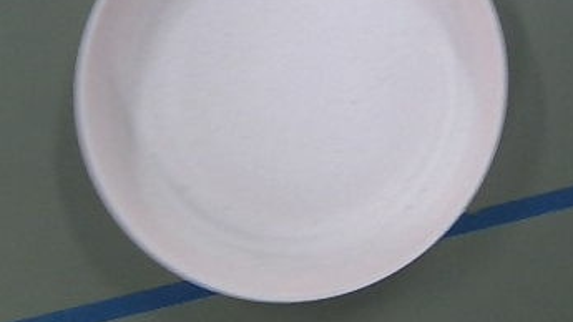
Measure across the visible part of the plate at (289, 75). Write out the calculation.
Physical span ≈ 20.3 cm
Edges: (75, 88), (505, 88)
Span in pixels = 505 − 75 = 430 px
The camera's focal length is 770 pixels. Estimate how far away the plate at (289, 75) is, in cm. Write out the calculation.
Distance = focal length × physical span / span in pixels = 770 × 20.3 / 430 = 36.4 cm
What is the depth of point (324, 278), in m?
0.363
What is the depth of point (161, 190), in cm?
36.9
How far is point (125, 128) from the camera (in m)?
0.369
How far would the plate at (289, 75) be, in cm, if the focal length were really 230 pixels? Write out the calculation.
Distance = focal length × physical span / span in pixels = 230 × 20.3 / 430 = 10.9 cm
